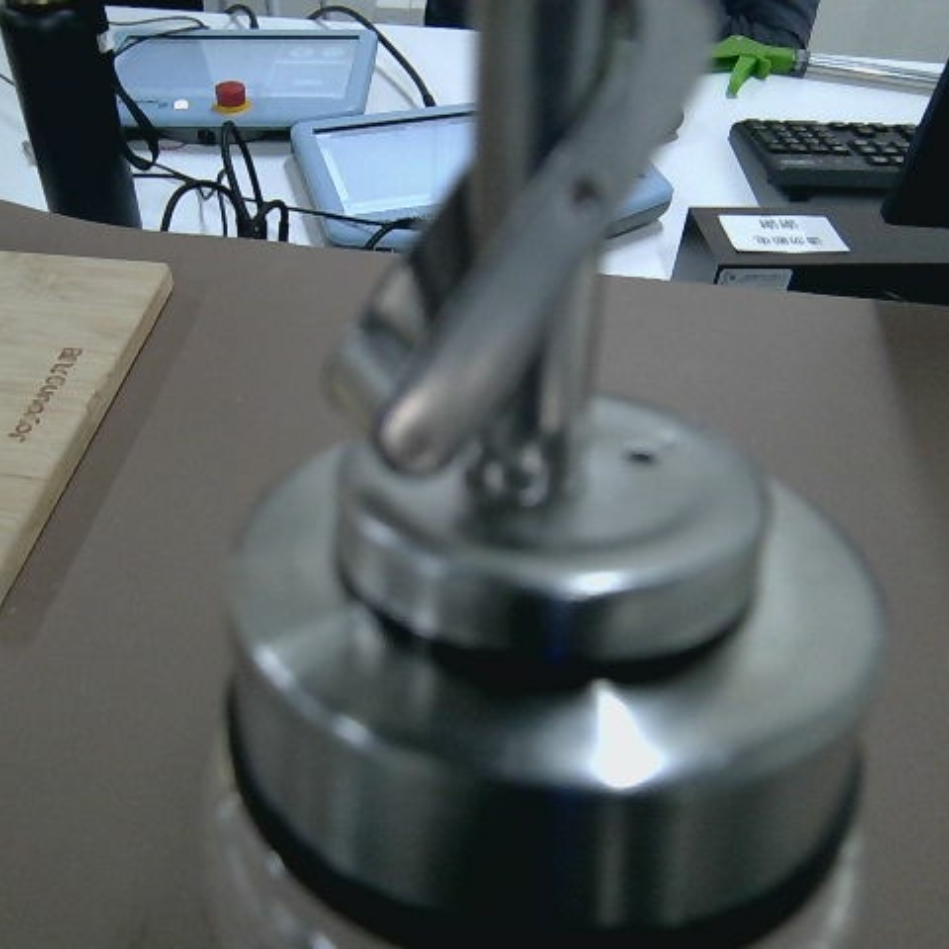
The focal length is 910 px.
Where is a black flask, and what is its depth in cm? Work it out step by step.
Location: (54, 38)
Edges: (27, 121), (115, 106)
Size in the image = sqrt((115 - 27)^2 + (121 - 106)^2) = 89 px
True size: about 6.5 cm
Distance from the camera = focal length * true size / size in the image = 910 * 6.5 / 89 = 66.5 cm
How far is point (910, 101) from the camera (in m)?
0.974
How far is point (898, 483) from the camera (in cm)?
41.9
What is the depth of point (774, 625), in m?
0.180
